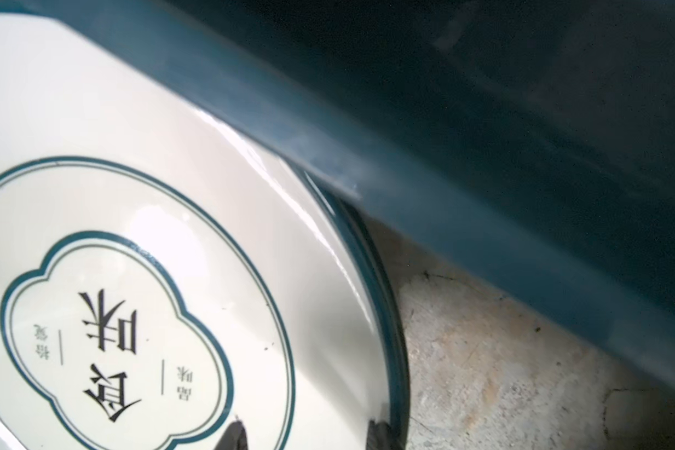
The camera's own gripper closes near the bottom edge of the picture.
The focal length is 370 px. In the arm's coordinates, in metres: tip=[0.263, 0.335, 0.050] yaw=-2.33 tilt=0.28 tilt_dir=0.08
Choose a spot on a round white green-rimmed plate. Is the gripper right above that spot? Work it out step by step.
Round white green-rimmed plate: pixel (121, 287)
Where the gripper would land: (313, 390)
Error right in the picture: about -0.064 m
Error up in the picture: about 0.025 m
Picture right, in the arm's axes = (cos(yaw), sin(yaw)) = (cos(-2.33), sin(-2.33)) = (-0.688, -0.725)
Picture up, in the arm's axes = (-sin(yaw), cos(yaw)) = (0.725, -0.688)
Move = error right * picture right + error up * picture up = -0.064 * (-0.688, -0.725) + 0.025 * (0.725, -0.688) = (0.062, 0.029) m
New position = tip + move = (0.263, 0.335) + (0.062, 0.029) = (0.325, 0.364) m
Length of the move = sqrt(0.062^2 + 0.029^2) = 0.068 m
Lined up (within 0.02 m)? 0.068 >= 0.02, so no
